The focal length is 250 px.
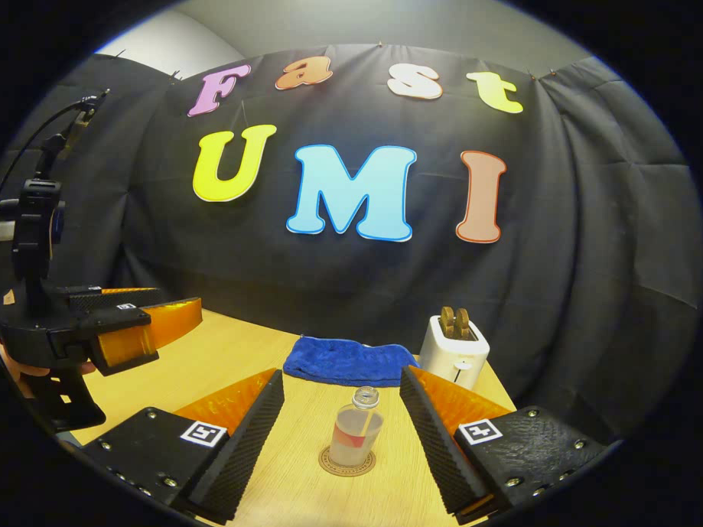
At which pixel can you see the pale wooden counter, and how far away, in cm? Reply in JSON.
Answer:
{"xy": [216, 363], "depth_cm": 46.9}

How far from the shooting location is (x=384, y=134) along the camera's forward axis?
0.59 meters

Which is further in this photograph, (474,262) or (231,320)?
(231,320)

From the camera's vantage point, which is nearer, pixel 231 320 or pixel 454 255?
pixel 454 255

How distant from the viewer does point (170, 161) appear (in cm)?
71.0

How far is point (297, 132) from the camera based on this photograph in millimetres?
632

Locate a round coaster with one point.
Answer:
[346, 464]

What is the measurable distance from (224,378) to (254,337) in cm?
20.5

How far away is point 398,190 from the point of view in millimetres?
596

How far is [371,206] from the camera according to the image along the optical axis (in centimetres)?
60.9

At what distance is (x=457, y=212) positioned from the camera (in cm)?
58.3

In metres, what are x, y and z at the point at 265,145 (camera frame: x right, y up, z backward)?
(-0.263, 0.421, -0.649)

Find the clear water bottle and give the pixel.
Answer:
[358,435]

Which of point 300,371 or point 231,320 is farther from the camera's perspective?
point 231,320

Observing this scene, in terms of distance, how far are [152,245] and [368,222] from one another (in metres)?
0.86

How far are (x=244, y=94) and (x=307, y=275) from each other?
2.731ft

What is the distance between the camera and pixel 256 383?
0.12 m

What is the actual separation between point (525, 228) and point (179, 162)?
3.987 ft

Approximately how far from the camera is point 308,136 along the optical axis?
62.8cm

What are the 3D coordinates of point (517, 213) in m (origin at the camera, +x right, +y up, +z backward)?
(0.466, 0.160, -0.557)
